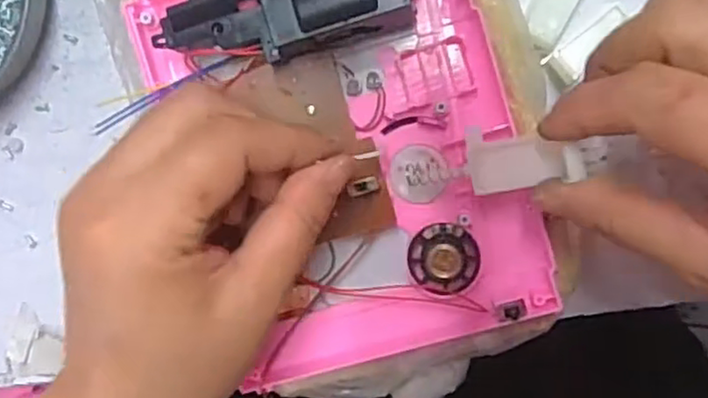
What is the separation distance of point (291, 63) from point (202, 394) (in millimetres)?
125

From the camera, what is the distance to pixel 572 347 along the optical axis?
1.424 ft

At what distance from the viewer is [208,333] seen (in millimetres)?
204

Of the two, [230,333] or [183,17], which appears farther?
[183,17]

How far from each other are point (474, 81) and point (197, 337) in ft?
0.46

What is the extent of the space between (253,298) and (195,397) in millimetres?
36

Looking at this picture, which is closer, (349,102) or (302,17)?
(302,17)

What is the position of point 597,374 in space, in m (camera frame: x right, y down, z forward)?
(0.153, 0.109, 0.423)

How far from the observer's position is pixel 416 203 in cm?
26.9

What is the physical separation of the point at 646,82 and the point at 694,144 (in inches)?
0.79

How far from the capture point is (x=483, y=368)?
0.45 meters

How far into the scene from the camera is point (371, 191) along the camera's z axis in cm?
25.7

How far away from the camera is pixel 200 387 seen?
0.694ft

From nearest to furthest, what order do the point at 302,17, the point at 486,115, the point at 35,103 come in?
1. the point at 302,17
2. the point at 486,115
3. the point at 35,103

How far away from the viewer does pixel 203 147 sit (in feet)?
0.65

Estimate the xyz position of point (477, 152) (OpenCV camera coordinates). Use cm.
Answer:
(4.4, -1.7, 23.5)

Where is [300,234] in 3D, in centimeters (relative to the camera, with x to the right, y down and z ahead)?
(-1.7, 1.1, 21.8)

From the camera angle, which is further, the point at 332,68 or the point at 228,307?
the point at 332,68

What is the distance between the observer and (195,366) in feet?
0.68

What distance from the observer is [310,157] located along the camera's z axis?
219 millimetres

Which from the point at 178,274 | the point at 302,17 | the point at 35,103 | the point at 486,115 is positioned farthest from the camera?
the point at 35,103

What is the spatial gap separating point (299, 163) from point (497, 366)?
28.4 cm
